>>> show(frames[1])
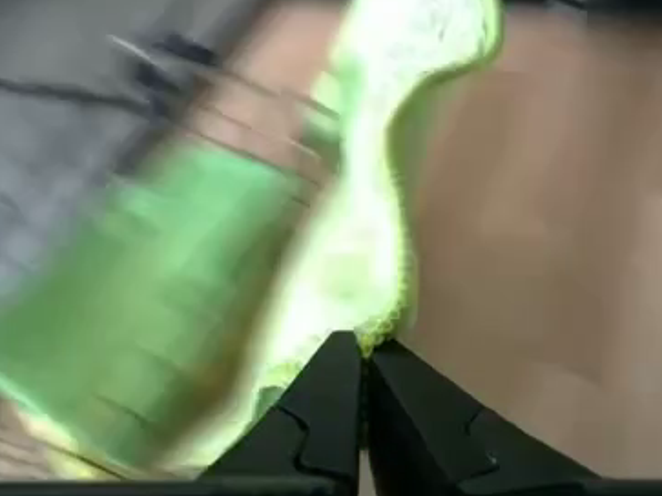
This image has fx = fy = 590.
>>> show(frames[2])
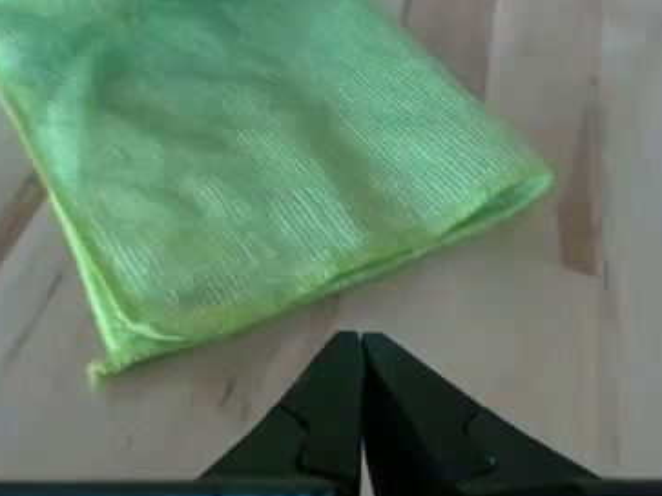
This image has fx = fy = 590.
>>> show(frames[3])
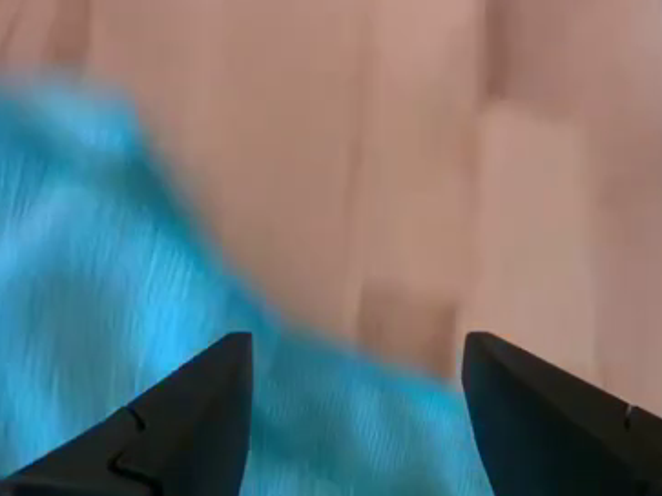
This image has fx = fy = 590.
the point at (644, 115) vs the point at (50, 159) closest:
the point at (50, 159)
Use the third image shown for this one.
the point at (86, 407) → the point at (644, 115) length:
0.216 m
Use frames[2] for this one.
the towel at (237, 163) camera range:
0.193 m
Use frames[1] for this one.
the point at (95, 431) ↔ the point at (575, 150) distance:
0.374 m
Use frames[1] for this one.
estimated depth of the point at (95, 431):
0.325 m
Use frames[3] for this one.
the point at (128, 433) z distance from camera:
0.066 m
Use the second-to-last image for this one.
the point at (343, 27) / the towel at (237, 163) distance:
0.087 m
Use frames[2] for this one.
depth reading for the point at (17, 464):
0.135 m
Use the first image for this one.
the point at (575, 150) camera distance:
0.438 m
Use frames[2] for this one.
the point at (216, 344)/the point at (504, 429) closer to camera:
the point at (504, 429)
